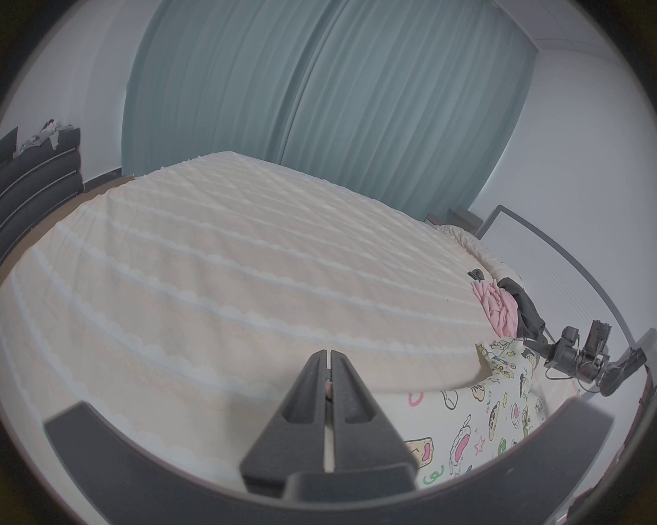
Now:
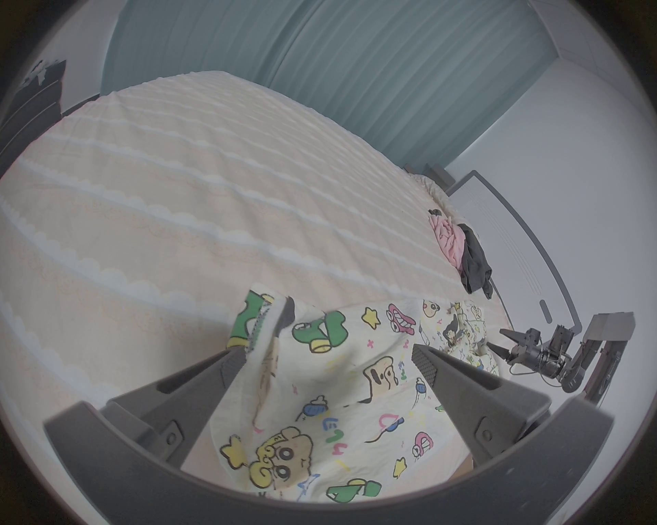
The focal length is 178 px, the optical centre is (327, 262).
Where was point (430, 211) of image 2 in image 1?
[471, 274]
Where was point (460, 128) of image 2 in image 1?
[474, 163]
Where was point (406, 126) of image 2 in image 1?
[422, 177]
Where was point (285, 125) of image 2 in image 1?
[298, 220]
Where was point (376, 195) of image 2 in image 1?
[416, 293]
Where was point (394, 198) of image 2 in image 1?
[434, 283]
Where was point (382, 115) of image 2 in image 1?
[397, 171]
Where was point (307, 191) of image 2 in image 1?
[334, 348]
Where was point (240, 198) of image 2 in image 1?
[243, 405]
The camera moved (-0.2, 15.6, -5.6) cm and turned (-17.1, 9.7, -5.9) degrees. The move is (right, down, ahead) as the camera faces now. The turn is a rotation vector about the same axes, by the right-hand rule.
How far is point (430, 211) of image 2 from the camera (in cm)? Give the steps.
In image 1: (471, 274)
Lens distortion: too large to triangulate
Depth by eye ≈ 79.4 cm
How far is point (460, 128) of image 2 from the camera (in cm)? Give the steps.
In image 1: (474, 163)
Lens distortion: too large to triangulate
Depth by eye ≈ 113.1 cm
